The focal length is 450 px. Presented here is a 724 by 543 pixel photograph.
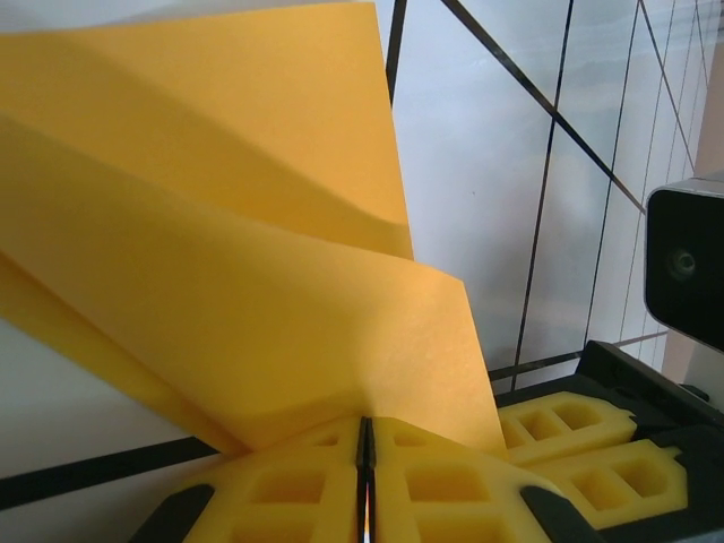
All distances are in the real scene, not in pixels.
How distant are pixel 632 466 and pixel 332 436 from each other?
0.076 meters

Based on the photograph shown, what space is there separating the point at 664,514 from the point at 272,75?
11.3 centimetres

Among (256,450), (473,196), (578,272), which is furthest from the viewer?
(578,272)

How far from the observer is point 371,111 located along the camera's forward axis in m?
0.091

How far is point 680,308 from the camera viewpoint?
126 millimetres

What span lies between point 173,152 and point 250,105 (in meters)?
0.015

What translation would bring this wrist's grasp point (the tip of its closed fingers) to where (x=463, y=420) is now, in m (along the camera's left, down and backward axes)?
(-0.023, 0.000, -0.011)

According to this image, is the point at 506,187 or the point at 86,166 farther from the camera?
the point at 506,187

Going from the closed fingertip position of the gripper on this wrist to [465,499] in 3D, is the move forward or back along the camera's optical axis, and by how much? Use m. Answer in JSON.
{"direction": "back", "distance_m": 0.022}

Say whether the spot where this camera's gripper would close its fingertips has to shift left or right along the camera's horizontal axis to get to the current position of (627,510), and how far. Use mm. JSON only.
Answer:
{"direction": "right", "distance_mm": 54}

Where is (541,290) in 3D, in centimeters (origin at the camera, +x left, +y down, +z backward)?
(-7.5, 0.7, -18.4)

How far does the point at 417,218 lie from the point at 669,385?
9.6 centimetres

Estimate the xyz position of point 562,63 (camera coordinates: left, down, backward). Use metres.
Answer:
(-0.078, -0.081, -0.172)

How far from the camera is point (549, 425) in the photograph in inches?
4.77

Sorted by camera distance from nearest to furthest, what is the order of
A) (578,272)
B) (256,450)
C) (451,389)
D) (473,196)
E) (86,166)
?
(86,166) → (256,450) → (451,389) → (473,196) → (578,272)

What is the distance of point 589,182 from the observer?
0.714 ft

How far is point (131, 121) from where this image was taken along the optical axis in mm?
57

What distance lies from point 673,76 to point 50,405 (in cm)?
45.1

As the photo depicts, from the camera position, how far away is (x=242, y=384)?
7.2cm

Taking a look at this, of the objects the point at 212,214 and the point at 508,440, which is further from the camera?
the point at 508,440

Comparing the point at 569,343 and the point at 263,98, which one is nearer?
the point at 263,98

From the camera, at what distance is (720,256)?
0.111 metres

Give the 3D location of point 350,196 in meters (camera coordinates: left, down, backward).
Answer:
(0.002, -0.015, -0.089)

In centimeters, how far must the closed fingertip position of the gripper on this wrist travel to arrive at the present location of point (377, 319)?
2.6

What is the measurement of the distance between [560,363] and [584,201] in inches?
3.13

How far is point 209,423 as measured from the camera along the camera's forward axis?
0.073 metres

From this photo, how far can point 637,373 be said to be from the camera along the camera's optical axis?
5.54 inches
